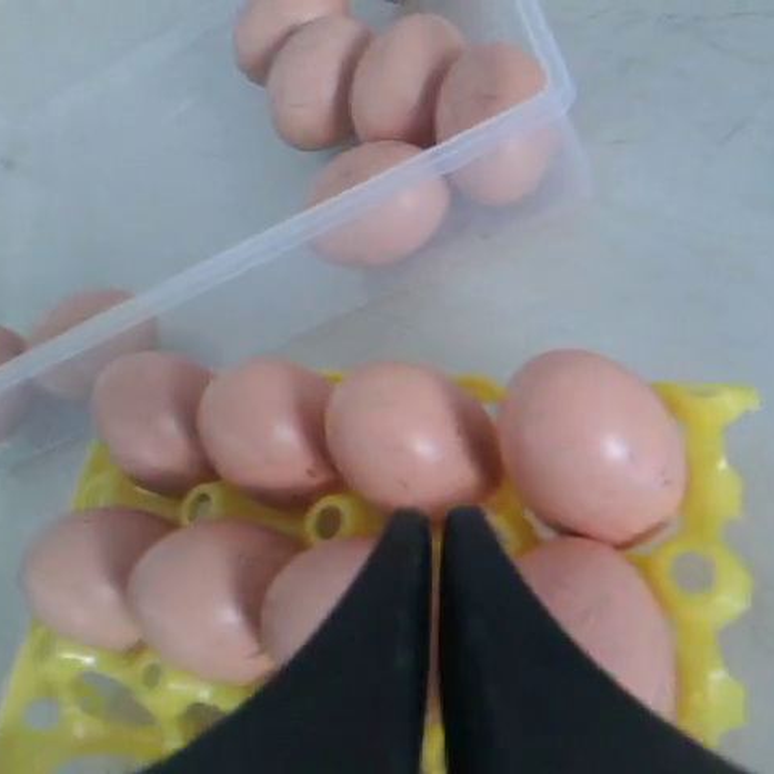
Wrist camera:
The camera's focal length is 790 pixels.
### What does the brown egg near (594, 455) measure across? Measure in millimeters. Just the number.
38

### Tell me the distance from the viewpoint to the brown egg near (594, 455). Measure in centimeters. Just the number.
17.1

